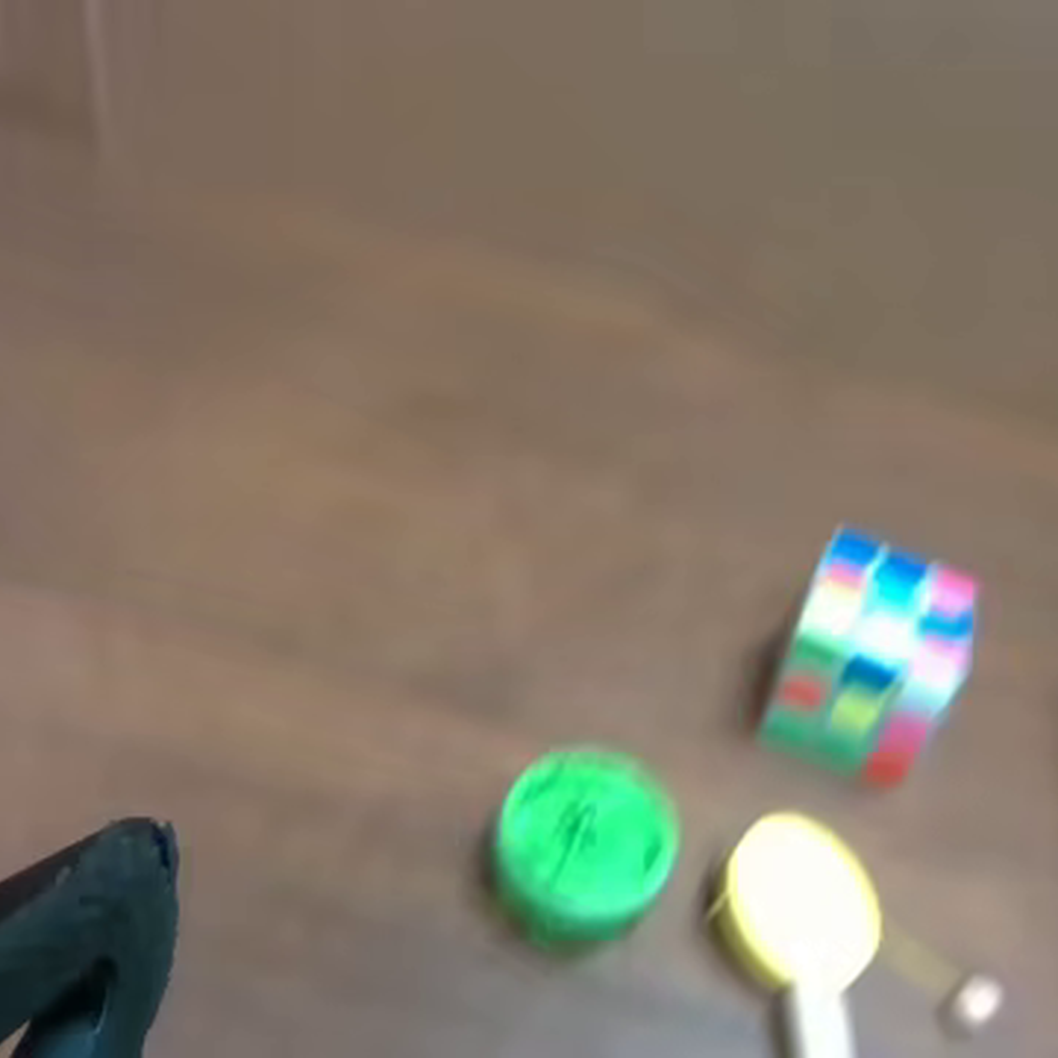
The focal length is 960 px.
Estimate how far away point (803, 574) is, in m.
0.435
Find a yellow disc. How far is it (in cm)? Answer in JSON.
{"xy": [797, 912], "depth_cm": 27.9}
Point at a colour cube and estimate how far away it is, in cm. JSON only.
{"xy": [874, 665], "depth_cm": 31.7}
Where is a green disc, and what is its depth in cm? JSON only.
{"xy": [589, 818], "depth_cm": 27.8}
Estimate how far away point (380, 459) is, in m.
0.426
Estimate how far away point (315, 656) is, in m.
0.330
